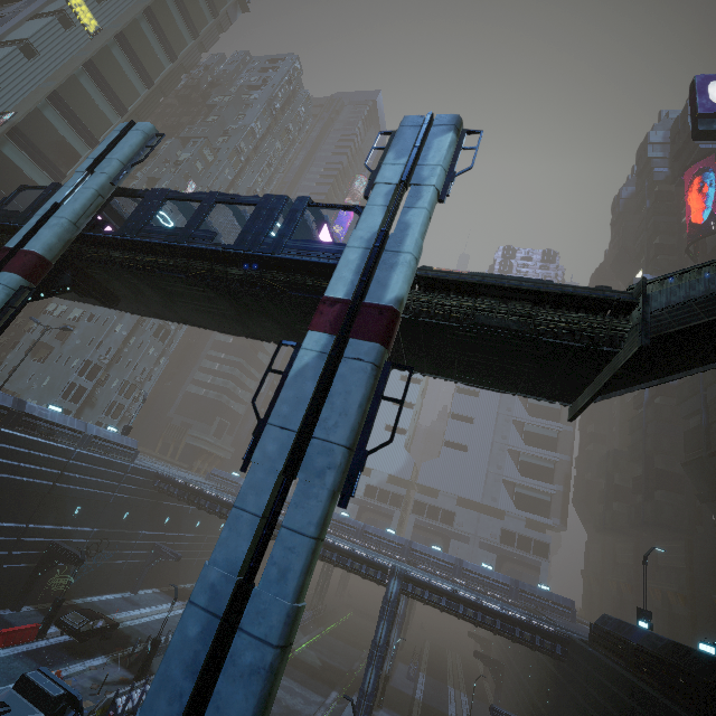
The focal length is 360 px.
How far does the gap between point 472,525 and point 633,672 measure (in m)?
49.9

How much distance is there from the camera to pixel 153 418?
2596 inches

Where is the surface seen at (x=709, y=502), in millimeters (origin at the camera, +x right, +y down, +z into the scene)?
(34030, 14012, 34625)

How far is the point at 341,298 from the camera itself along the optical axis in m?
9.36

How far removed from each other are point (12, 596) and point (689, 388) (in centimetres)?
6462

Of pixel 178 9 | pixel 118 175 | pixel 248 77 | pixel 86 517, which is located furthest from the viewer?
pixel 248 77

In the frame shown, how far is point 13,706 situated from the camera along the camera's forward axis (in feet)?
45.1

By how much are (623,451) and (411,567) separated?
42841mm

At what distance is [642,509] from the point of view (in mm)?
42312

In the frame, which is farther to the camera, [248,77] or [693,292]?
[248,77]

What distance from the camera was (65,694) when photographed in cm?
1402

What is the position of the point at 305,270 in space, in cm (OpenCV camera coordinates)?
(-171, -289, 1178)

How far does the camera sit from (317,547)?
695 cm

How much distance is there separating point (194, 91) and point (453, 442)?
8427 cm

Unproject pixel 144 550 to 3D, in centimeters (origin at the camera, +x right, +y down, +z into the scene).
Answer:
(-2299, 2082, 3862)

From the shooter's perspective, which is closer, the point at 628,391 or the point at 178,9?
the point at 628,391

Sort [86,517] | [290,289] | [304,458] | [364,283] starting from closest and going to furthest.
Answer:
[304,458] < [364,283] < [290,289] < [86,517]

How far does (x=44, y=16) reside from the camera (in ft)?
131

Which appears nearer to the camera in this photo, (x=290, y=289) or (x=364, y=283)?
(x=364, y=283)

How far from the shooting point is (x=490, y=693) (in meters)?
47.2

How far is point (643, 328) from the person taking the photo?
8.21m

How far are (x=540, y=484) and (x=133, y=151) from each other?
73.4 meters

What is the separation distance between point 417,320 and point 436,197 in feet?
12.5
